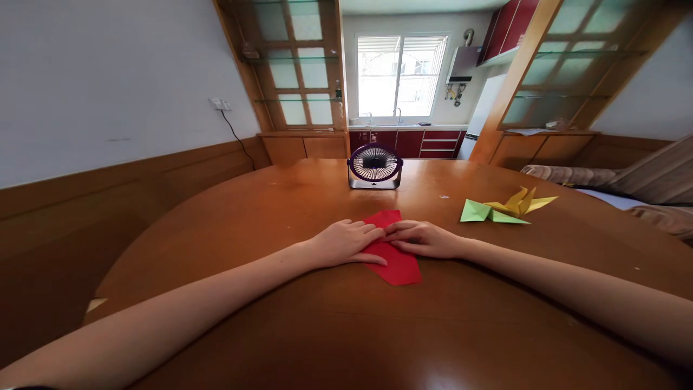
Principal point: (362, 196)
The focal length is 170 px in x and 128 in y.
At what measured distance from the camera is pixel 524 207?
1.213 feet

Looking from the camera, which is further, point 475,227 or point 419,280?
point 475,227

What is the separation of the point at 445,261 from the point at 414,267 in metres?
0.051

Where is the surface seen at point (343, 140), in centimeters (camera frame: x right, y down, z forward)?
(-18.2, -72.4, 168.1)

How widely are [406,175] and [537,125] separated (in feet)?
7.951

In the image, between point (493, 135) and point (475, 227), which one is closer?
point (475, 227)

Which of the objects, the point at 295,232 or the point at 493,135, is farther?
the point at 493,135

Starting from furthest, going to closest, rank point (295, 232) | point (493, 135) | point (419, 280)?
point (493, 135) → point (295, 232) → point (419, 280)

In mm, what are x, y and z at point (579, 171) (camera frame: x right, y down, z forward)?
(1674, -258, 1332)

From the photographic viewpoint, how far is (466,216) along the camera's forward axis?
38.7 cm

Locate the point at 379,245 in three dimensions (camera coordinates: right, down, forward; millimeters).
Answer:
(31, 117, 309)

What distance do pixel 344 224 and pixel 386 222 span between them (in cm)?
11.3

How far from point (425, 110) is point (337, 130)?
2401 millimetres

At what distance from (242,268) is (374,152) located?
458 millimetres

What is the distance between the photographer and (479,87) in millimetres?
2914

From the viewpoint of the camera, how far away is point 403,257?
0.281 meters

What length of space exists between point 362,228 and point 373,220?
10.5cm

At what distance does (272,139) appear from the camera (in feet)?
5.591

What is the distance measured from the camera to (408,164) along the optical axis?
14.791 feet

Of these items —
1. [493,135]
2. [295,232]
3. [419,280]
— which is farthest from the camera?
[493,135]

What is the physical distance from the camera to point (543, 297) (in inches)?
8.55

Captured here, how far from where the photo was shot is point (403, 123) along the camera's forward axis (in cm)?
311.4

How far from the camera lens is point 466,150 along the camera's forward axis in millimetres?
2446
